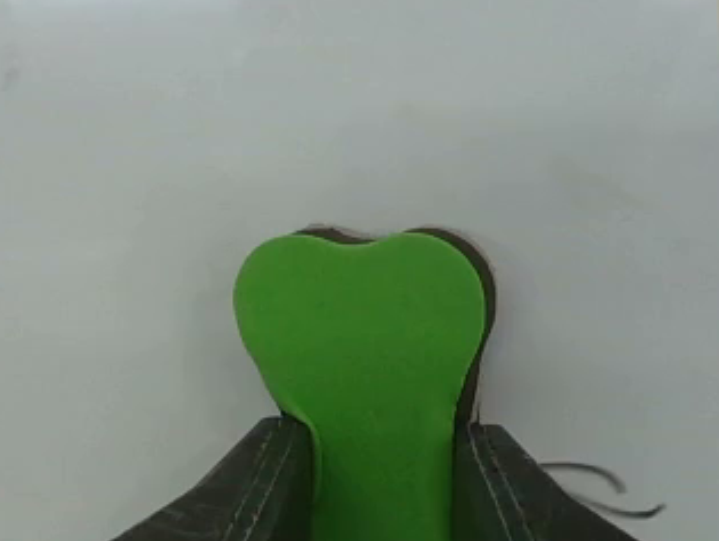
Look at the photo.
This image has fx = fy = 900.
<question>Depth of pixel column 653, row 154 from the viewer?
A) 157mm
B) 79mm</question>
<answer>A</answer>
<question>Which is closer: pixel column 85, row 412, pixel column 530, row 507?
A) pixel column 85, row 412
B) pixel column 530, row 507</question>
<answer>B</answer>
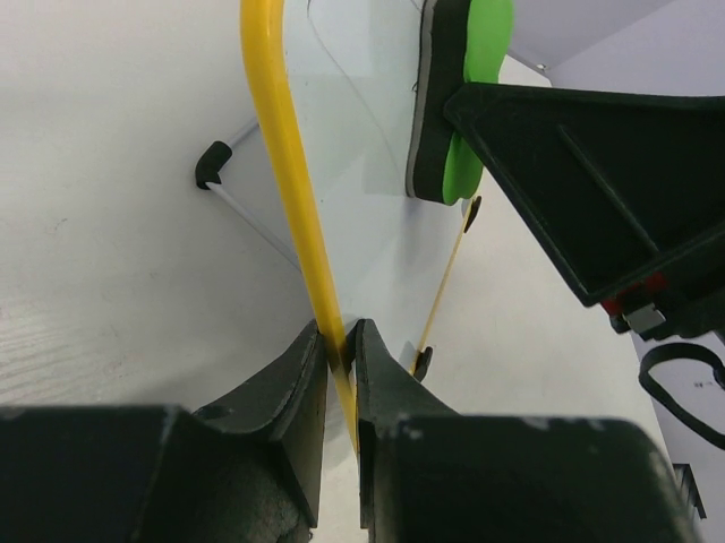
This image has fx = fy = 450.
<question>Depth of pixel column 625, row 174 from the viewer?
A) 88mm
B) 131mm
C) 59mm</question>
<answer>B</answer>
<question>Which is closer: pixel column 477, row 360, pixel column 390, row 361?
A) pixel column 390, row 361
B) pixel column 477, row 360</question>
<answer>A</answer>
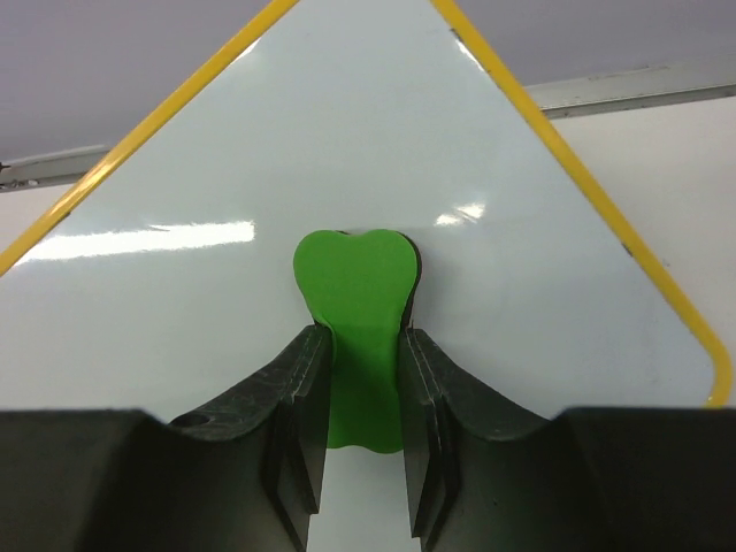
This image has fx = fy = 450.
<question>Depth of pixel column 331, row 222 from the viewer?
A) 159mm
B) 101mm</question>
<answer>A</answer>
<question>Which is closer: pixel column 729, row 305, pixel column 163, row 281?
A) pixel column 729, row 305
B) pixel column 163, row 281</question>
<answer>B</answer>
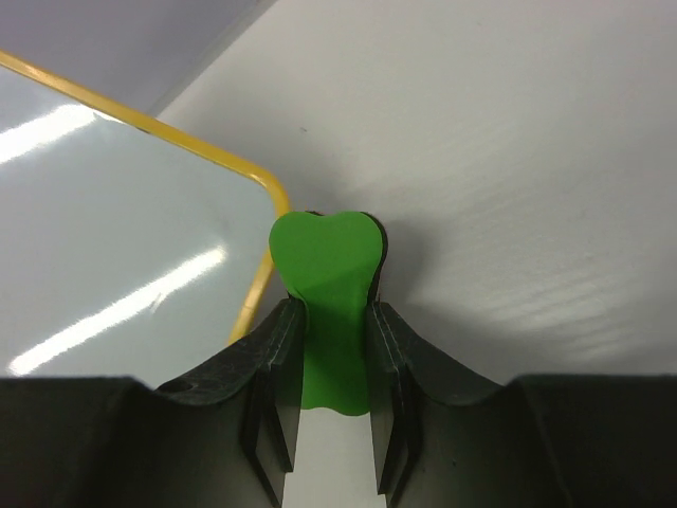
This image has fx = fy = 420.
<question>Depth of pixel column 573, row 91 from the viewer?
A) 134mm
B) 77mm</question>
<answer>A</answer>
<question>Which is closer: pixel column 176, row 460, pixel column 223, row 152?
A) pixel column 223, row 152
B) pixel column 176, row 460</question>
<answer>B</answer>
